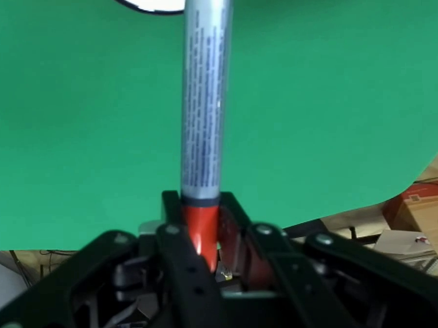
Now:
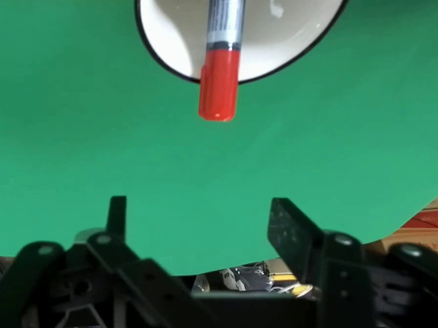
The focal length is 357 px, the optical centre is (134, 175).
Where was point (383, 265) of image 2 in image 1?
on the gripper
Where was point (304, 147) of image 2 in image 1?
[297, 101]
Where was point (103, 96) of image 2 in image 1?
[81, 66]
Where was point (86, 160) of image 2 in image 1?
[78, 138]
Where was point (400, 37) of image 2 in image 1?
out of view
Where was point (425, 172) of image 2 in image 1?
[431, 117]
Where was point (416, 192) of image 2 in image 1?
[426, 141]
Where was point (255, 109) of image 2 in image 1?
[238, 63]
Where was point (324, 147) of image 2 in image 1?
[318, 99]
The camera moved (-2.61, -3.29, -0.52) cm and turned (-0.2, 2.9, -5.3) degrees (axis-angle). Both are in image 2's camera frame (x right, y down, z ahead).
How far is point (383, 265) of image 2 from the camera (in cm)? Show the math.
Same point in image 1: it moves with the camera, so can't triangulate
Depth ≈ 11.7 cm
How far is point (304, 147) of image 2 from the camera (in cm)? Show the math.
Same point in image 1: (297, 101)
Lens distortion: small
With the camera's turn undone = (297, 101) rotated by (0.2, -2.9, 5.3) degrees = (282, 116)
Shift in y = 116 − 147 = -31 px
Pixels from centre = 116 − 175 = -59 px
Depth = (focal length × move down − pixels from centre × move ahead) / shift = (357 × (-3.29) − (-59) × (-0.52)) / (-31) = (-1174.53 − 30.68) / (-31) = -1205.21 / (-31) = 38.9 cm
